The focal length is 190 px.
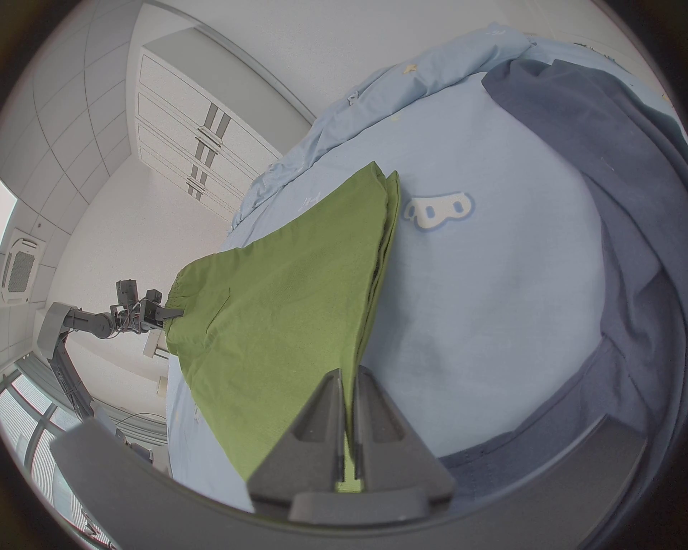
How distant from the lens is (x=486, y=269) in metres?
0.08

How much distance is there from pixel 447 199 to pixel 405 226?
0.122 ft

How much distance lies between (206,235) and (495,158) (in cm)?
308.1

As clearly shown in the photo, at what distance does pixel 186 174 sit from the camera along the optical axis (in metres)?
1.45

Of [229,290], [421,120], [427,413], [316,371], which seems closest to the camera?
[427,413]

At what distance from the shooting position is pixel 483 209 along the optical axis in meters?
0.09

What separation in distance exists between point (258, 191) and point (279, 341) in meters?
0.81

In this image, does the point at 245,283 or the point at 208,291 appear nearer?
the point at 245,283

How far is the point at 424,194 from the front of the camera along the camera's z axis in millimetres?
134

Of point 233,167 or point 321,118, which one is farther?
point 233,167

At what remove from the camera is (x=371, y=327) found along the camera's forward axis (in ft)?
0.35

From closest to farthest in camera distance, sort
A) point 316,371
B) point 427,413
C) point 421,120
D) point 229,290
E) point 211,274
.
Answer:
point 427,413 < point 316,371 < point 421,120 < point 229,290 < point 211,274

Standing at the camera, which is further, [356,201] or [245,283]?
[245,283]

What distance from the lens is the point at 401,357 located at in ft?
0.29

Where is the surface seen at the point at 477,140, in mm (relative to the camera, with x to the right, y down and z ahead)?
(121, -122, 121)

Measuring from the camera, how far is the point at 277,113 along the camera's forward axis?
105.1cm

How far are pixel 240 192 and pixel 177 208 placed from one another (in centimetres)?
127.4

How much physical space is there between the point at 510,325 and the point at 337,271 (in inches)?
4.29

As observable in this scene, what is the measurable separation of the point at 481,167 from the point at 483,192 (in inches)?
1.18

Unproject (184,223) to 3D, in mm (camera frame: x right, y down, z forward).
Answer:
(-2242, -739, 2070)

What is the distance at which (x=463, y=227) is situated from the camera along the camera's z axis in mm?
99

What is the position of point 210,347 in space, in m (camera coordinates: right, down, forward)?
(-0.178, 0.096, 0.208)

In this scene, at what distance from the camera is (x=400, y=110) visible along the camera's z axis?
0.29 meters
